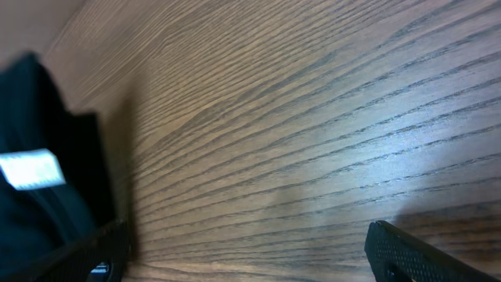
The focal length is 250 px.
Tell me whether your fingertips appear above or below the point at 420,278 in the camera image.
above
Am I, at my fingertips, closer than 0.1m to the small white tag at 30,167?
no
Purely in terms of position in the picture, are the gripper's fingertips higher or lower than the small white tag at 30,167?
lower
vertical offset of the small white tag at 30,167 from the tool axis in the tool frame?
0.032m down
